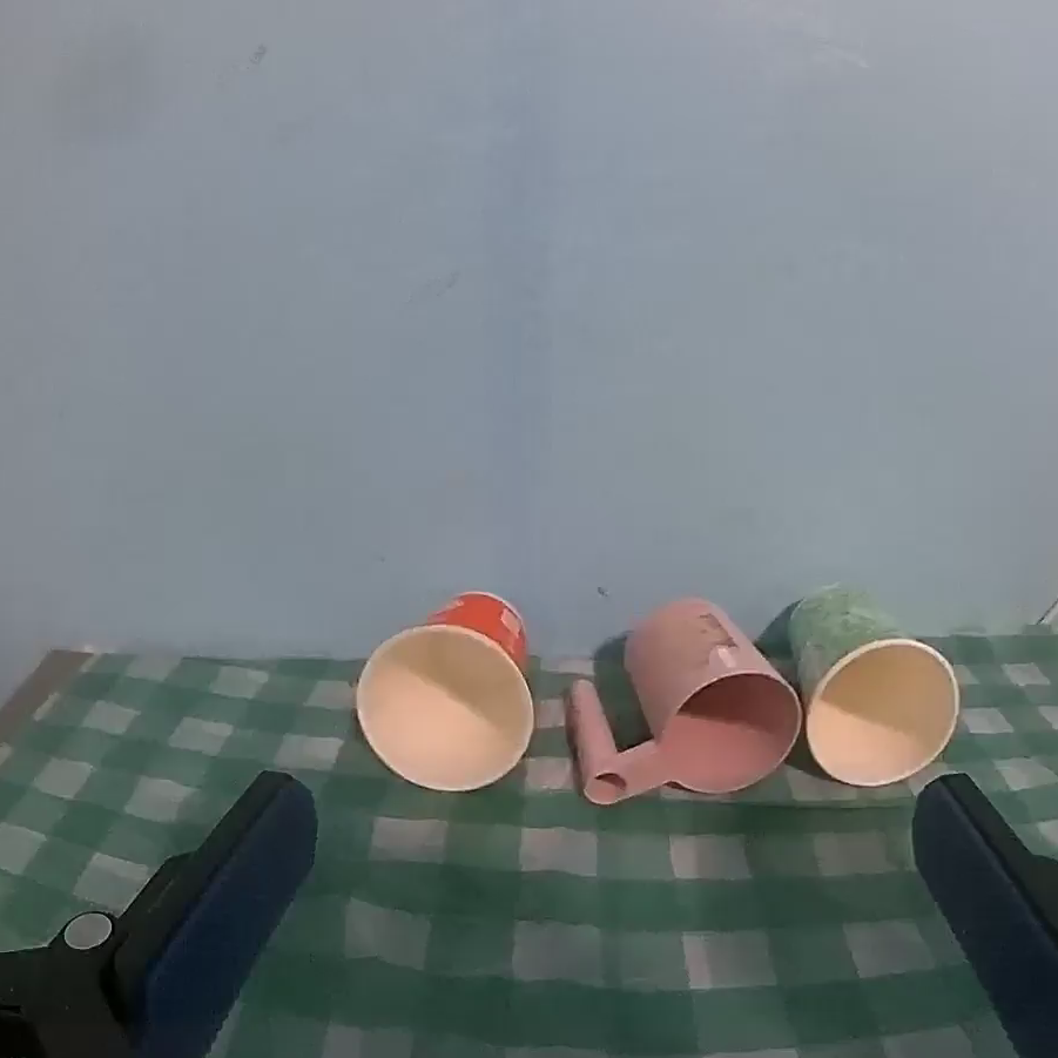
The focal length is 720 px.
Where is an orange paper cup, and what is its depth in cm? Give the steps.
Position in the image: (442, 699)
Edge pixels: (412, 628), (506, 775)
Span in pixels = sqrt((506 - 412)^2 + (775 - 628)^2) = 174 px
True span: about 8.7 cm
Distance = focal length * true span / span in pixels = 720 * 8.7 / 174 = 36.0 cm
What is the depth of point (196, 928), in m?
0.064
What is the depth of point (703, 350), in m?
0.420
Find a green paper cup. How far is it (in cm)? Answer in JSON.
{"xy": [880, 694], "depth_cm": 40.8}
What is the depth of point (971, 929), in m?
0.080
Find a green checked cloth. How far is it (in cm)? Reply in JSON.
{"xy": [546, 1044], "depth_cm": 21.9}
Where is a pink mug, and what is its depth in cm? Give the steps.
Position in the image: (722, 715)
Edge pixels: (593, 801), (757, 650)
Span in pixels = sqrt((757 - 593)^2 + (801 - 650)^2) = 223 px
True span: about 11.2 cm
Distance = focal length * true span / span in pixels = 720 * 11.2 / 223 = 36.2 cm
